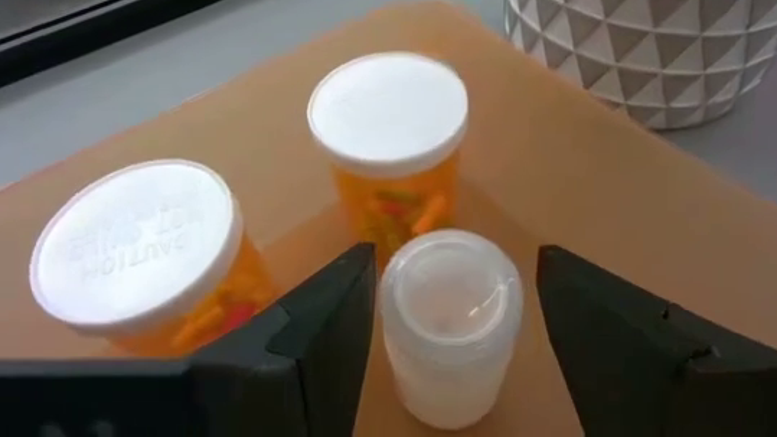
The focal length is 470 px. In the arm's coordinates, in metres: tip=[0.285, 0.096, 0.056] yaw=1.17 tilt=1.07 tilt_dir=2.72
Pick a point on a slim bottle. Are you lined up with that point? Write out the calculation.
Slim bottle: at (447, 349)
Spot straight below the gripper: (459, 263)
Error right in the image ≈ -0.003 m
Error up in the image ≈ -0.020 m
Image right, in the arm's axes = (cos(yaw), sin(yaw)) = (cos(1.17), sin(1.17)) = (0.390, 0.921)
Image up, in the arm's axes = (-sin(yaw), cos(yaw)) = (-0.921, 0.390)
Move = error right × image right + error up × image up = -0.003 × (0.390, 0.921) + (-0.020) × (-0.921, 0.390) = (0.017, -0.011) m
Target = tip + move = (0.285, 0.096) + (0.017, -0.011) = (0.302, 0.085) m
Distance to move = √(0.017² + (-0.011)²) = 0.02025 m
Lined up (within 0.02 m)? 0.02025 ≥ 0.02, so no
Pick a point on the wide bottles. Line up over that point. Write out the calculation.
Wide bottles: at (134, 243)
Spot straight below the gripper: (459, 263)
Error right in the image ≈ -0.073 m
Error up in the image ≈ 0.001 m
Image right, in the arm's axes = (cos(yaw), sin(yaw)) = (cos(1.17), sin(1.17)) = (0.390, 0.921)
Image up, in the arm's axes = (-sin(yaw), cos(yaw)) = (-0.921, 0.390)
Move = error right × image right + error up × image up = -0.073 × (0.390, 0.921) + 0.001 × (-0.921, 0.390) = (-0.029, -0.067) m
Target = tip + move = (0.285, 0.096) + (-0.029, -0.067) = (0.256, 0.029) m
Distance to move = √((-0.029)² + (-0.067)²) = 0.073 m
Lined up to begin with (within 0.02 m)? 0.073 ≥ 0.02, so no
